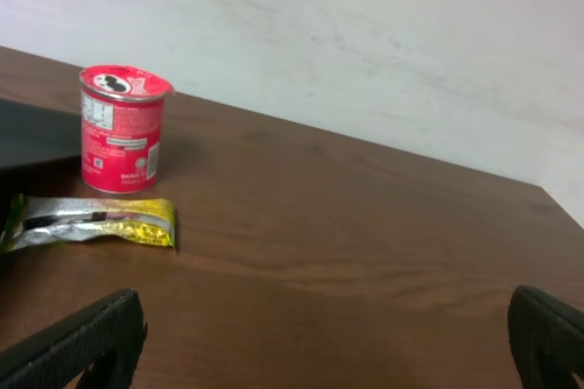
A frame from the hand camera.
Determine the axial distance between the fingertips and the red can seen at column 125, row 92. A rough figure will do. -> 248 mm
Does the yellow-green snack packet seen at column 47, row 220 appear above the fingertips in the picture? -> Yes
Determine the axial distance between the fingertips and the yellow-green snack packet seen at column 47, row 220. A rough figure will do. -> 169 mm
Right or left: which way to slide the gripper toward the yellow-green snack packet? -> Left
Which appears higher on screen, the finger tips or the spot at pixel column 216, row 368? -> The finger tips
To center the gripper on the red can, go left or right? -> Left
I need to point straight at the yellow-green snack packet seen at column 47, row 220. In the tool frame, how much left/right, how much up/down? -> Left: 205 mm, down: 75 mm
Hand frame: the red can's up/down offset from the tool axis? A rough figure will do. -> Up: 4 mm
